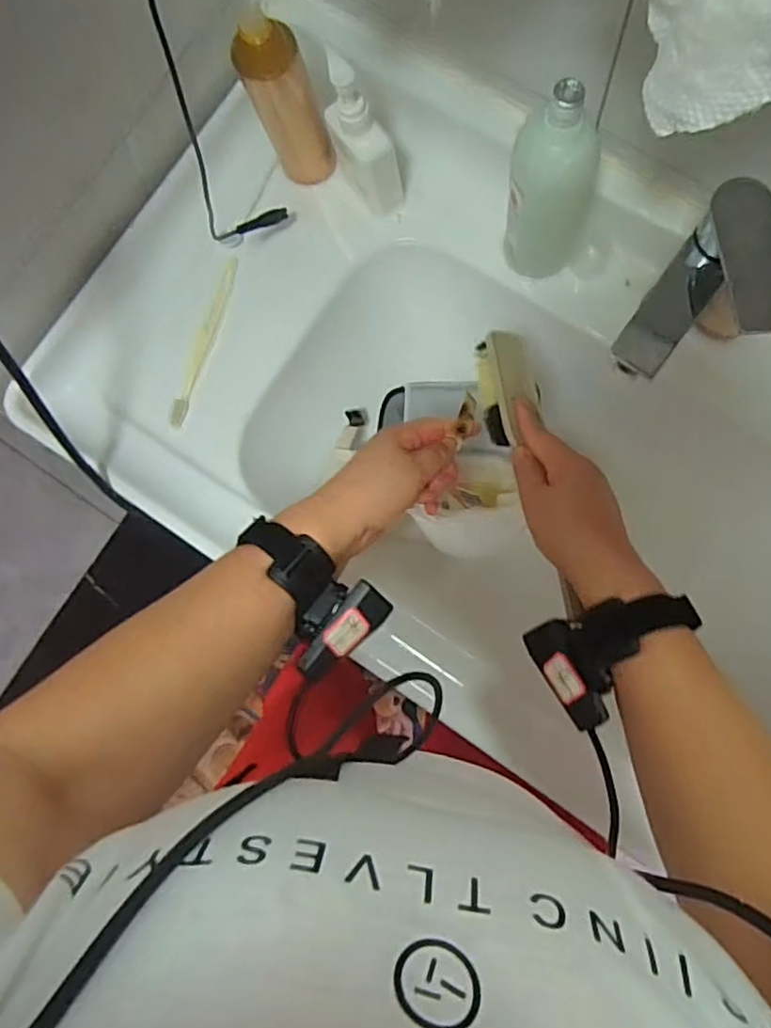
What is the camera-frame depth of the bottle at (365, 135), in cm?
54.8
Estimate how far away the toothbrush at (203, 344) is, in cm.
61.9
